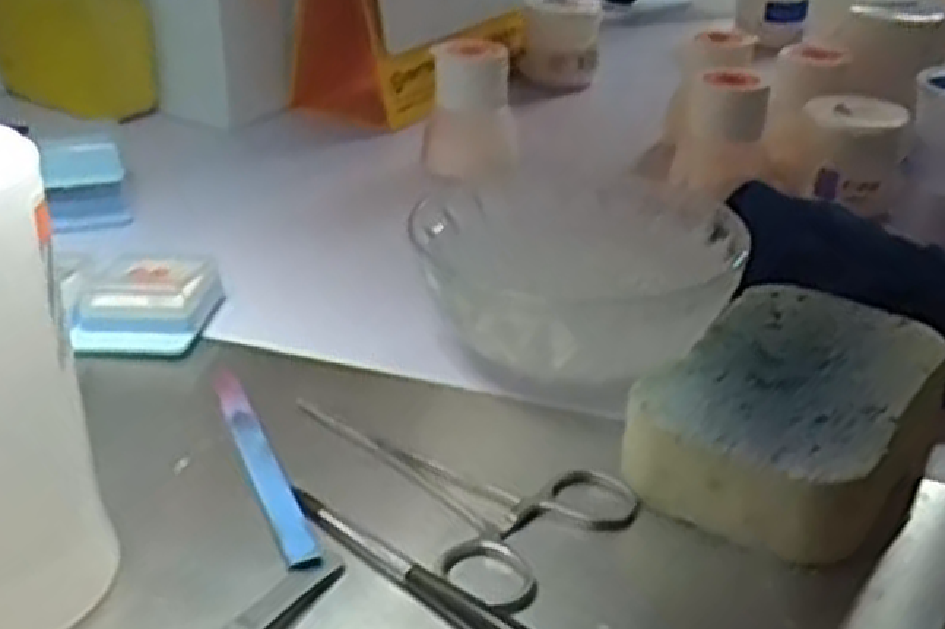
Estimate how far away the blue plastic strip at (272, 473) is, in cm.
36.5
